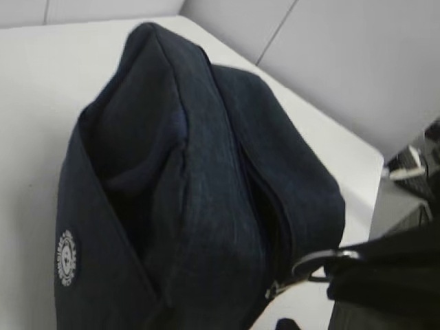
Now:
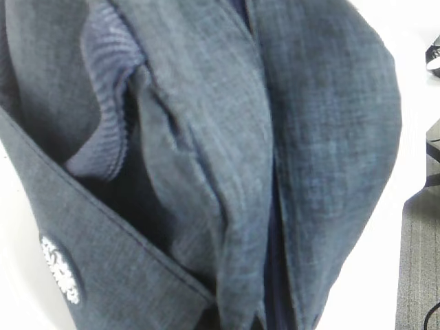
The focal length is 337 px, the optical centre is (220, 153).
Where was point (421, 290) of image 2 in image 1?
out of view
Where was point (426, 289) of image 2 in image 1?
out of view
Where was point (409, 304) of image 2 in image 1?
out of view
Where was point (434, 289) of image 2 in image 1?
out of view
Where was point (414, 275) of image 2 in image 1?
out of view
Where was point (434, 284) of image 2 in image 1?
out of view
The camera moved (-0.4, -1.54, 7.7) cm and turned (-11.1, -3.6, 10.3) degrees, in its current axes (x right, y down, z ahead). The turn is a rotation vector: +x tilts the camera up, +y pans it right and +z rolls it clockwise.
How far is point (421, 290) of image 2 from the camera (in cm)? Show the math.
Match in image 1: out of view, so can't triangulate
Depth by eye ≈ 105.6 cm
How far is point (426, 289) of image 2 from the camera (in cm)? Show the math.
Match in image 1: out of view, so can't triangulate
Depth by eye ≈ 106.1 cm
